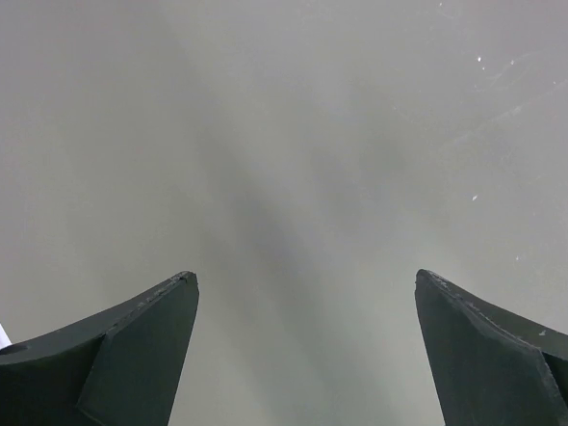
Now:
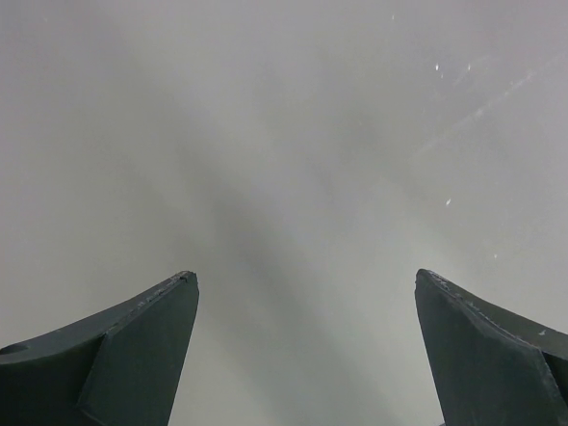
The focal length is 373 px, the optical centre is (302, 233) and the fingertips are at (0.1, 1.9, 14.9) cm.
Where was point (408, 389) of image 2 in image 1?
[412, 386]
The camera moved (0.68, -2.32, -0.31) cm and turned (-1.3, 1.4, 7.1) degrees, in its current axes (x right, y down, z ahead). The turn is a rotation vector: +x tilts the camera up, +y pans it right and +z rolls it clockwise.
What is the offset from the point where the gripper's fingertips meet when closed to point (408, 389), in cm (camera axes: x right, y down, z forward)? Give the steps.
Same point in image 1: (412, 386)
Lens distortion: small
Corrected for the turn = (412, 386) rotated by (1.3, -1.4, -7.1) degrees = (418, 361)
Parallax in y = 361 - 389 = -28 px
Pixels from centre = 361 - 233 = 128 px
Depth = (focal length × move down - pixels from centre × move ahead) / parallax = (373 × (-2.32) - 128 × (-0.31)) / (-28) = (-865.36 - (-39.68)) / (-28) = -825.68 / (-28) = 29.5 cm
Right of the camera = (x - centre x) × depth / focal length = (408 - 302) × 29.5 / 373 = 8.4 cm
Down from the camera = (y - centre y) × depth / focal length = (389 - 233) × 29.5 / 373 = 12.3 cm
Offset = (right, down, depth) - fingertips = (8.4, 12.3, 29.5) - (0.1, 1.9, 14.9) = (8.3, 10.4, 14.6) cm
Is that point where the fingertips would close? no
